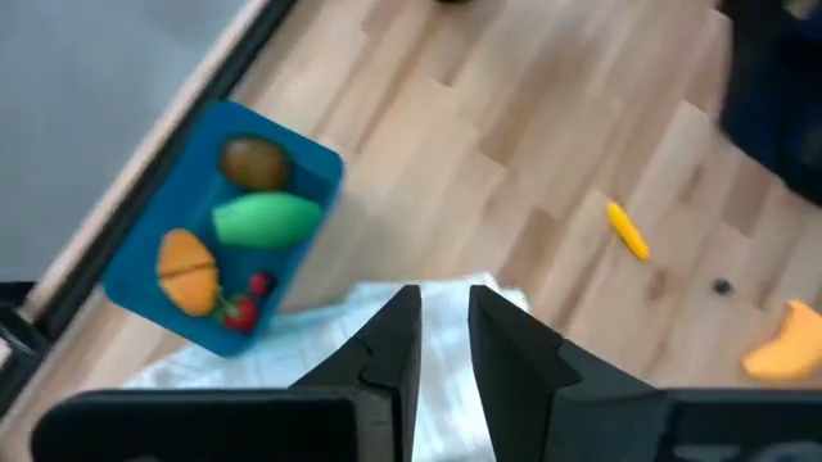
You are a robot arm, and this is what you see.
If a wipe transition reveals the image starting from the right edge, is the gripper revealed before or after the red strawberry at (245, 304)?
before

After applying np.flipud to the image, which would appear lower, the orange carrot or the brown kiwi?
the brown kiwi

If we cropped this photo down to only its right half, would the brown kiwi still be in it?
no

With a dark bar growing down from the image's top, would the red strawberry at (245, 304) stay uncovered longer than the brown kiwi?
yes

